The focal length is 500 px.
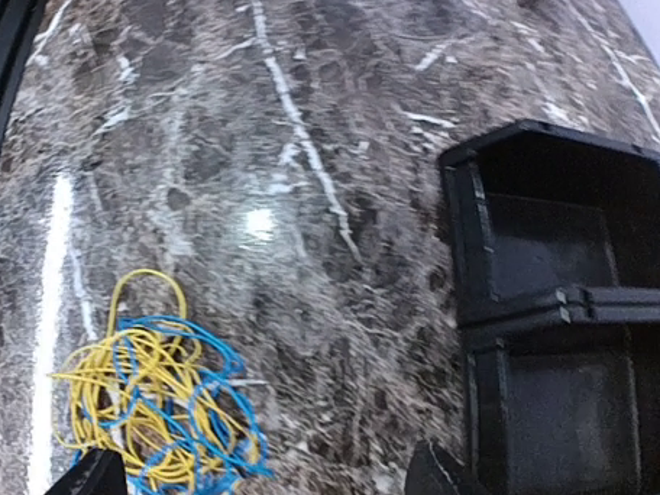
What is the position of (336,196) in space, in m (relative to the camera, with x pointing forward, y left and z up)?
(0.328, -0.004, 0.034)

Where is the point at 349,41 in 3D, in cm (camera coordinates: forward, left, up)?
(39.3, -1.9, 17.2)

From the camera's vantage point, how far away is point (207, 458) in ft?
0.800

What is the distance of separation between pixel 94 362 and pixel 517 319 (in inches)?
9.18

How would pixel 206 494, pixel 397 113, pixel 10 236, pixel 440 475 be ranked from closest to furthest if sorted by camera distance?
pixel 440 475
pixel 206 494
pixel 10 236
pixel 397 113

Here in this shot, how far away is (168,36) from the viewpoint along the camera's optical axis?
353mm

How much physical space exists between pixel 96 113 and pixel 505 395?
317 mm

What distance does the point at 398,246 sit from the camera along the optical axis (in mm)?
324

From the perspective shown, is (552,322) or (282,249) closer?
(552,322)

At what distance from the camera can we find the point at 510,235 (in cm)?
35.0

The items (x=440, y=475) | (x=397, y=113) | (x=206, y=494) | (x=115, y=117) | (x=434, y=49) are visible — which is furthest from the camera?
(x=434, y=49)

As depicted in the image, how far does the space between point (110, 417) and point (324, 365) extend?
0.407 ft

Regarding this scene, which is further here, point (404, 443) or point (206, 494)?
point (404, 443)

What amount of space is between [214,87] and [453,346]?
0.800 feet

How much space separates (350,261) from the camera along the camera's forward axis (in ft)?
1.024

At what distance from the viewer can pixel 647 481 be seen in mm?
286

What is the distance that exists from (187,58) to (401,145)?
0.175 meters

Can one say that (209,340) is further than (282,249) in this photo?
No

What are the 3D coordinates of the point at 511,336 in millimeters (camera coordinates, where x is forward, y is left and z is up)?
(259, -100, -49)

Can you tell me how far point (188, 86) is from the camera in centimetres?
33.7

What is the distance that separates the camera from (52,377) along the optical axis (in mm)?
239

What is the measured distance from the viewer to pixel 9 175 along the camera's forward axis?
0.910ft

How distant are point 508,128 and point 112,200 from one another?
0.837 ft
